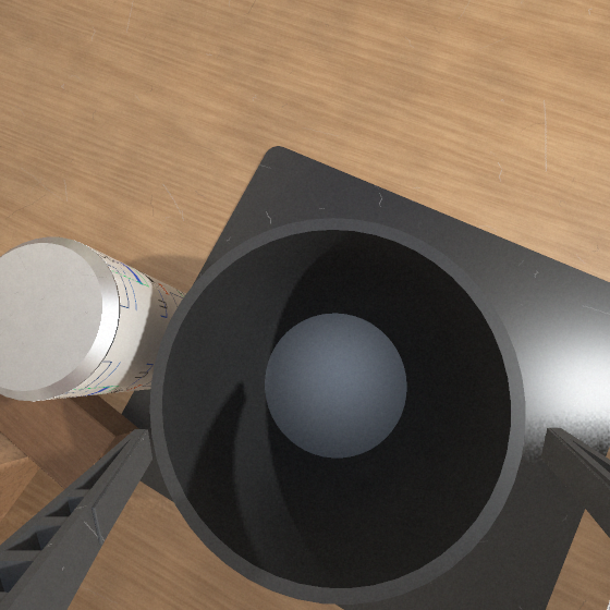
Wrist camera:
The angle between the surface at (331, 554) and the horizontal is 88 degrees.
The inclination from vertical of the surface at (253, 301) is 7 degrees.
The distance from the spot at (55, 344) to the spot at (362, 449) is 18.0 centimetres.
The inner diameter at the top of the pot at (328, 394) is 12.8 centimetres.
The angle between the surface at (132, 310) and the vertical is 0 degrees.
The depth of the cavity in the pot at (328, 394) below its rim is 11.0 centimetres.
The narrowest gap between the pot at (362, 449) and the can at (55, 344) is 1.6 centimetres.
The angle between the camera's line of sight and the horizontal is 79 degrees.
